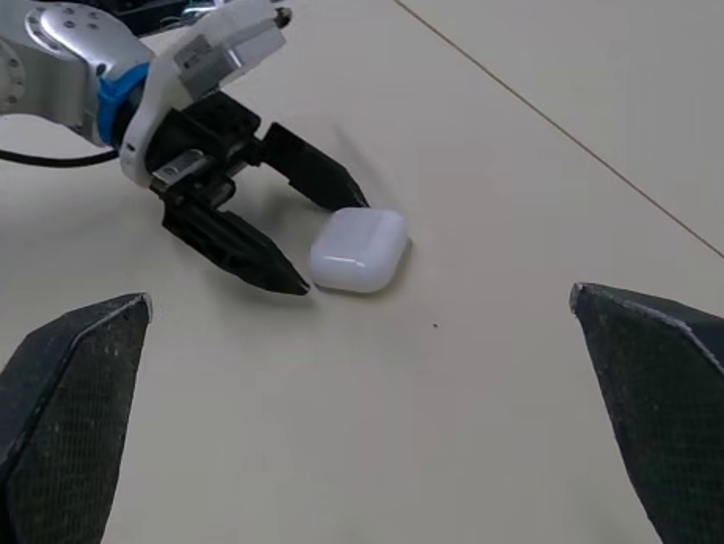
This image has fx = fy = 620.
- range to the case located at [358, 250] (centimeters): 30
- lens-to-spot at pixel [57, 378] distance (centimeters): 7
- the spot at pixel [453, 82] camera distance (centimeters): 44
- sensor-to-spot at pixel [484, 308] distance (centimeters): 27
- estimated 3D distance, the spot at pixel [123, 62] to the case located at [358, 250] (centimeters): 15
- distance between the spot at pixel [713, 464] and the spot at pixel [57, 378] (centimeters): 8
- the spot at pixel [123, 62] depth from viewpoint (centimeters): 30
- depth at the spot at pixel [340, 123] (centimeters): 42
